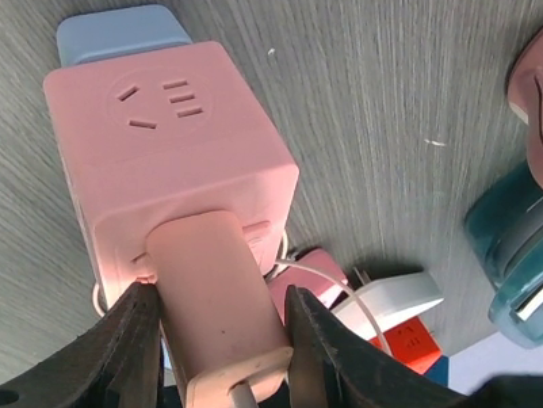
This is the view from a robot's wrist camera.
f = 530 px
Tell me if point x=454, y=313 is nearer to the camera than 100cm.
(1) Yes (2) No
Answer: 1
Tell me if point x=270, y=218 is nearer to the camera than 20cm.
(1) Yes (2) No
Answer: 1
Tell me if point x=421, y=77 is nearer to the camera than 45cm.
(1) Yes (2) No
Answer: 1
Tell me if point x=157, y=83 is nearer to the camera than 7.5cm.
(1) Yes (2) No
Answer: 2
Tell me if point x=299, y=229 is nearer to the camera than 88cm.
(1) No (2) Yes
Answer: 2
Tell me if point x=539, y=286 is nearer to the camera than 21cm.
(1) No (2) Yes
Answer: 1
